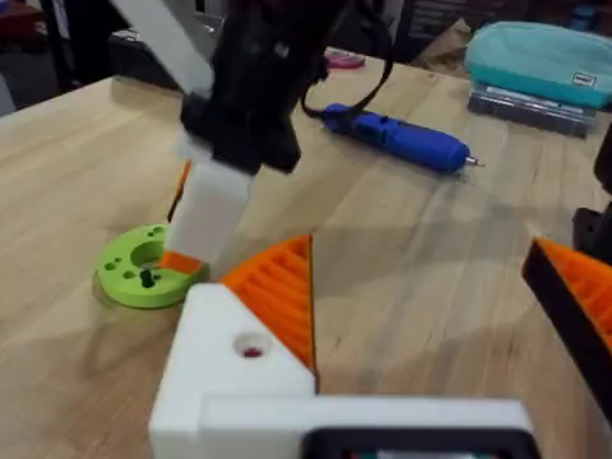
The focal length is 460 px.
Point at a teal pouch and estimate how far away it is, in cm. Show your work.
Position in the image: (555, 63)
Edge pixels: (539, 95), (554, 25)
Span in the image = √((554 - 539)² + (95 - 25)²) = 72 px
Actual span ≈ 11.6 cm
Depth = focal length · actual span / span in the image = 460 · 11.6 / 72 = 74.1 cm
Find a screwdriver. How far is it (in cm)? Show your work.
Position in the image: (422, 145)
Edge pixels: (350, 120), (476, 165)
Span in the image = √((476 - 350)² + (165 - 120)²) = 134 px
Actual span ≈ 17.8 cm
Depth = focal length · actual span / span in the image = 460 · 17.8 / 134 = 61.1 cm
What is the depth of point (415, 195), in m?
0.546
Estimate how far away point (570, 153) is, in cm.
67.7
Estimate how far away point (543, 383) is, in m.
0.351
